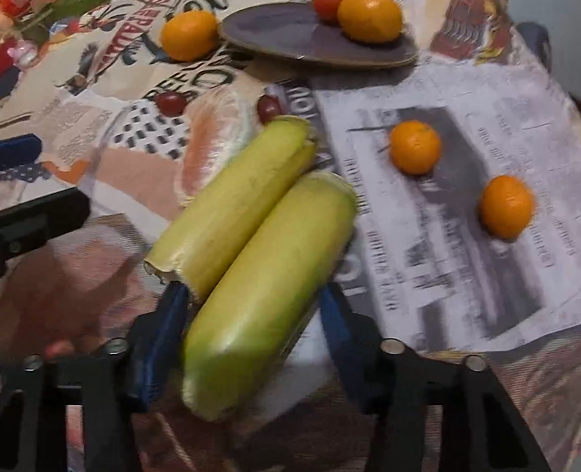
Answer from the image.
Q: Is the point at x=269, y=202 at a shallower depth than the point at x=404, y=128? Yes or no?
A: Yes.
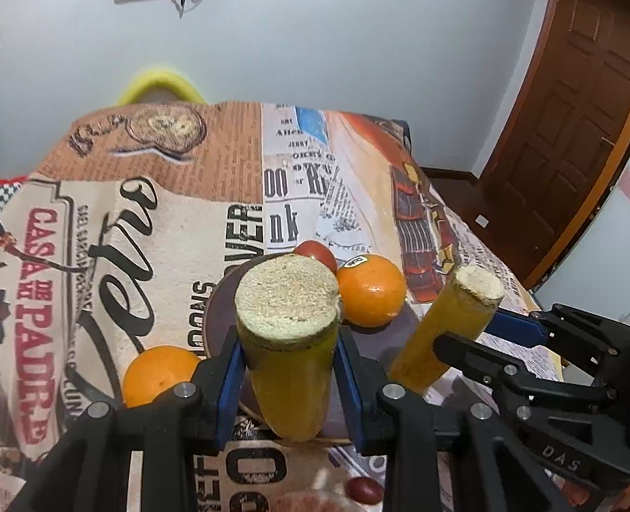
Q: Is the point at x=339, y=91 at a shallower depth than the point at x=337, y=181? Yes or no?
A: No.
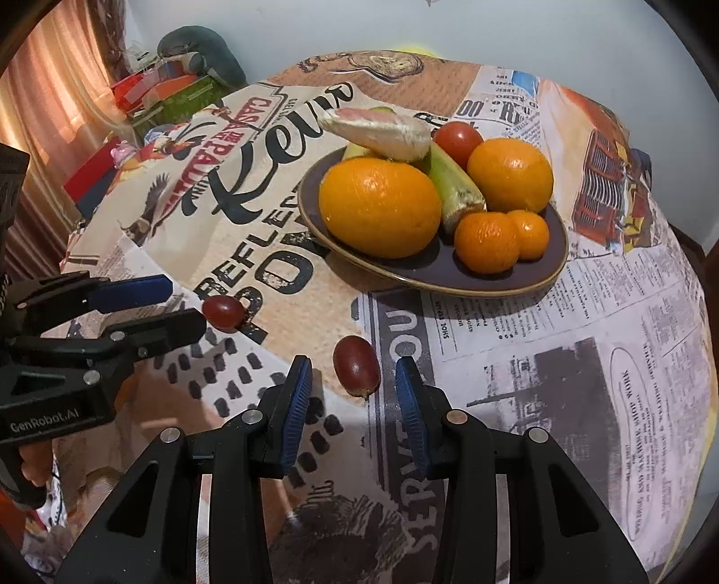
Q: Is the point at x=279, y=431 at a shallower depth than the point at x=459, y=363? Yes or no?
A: Yes.
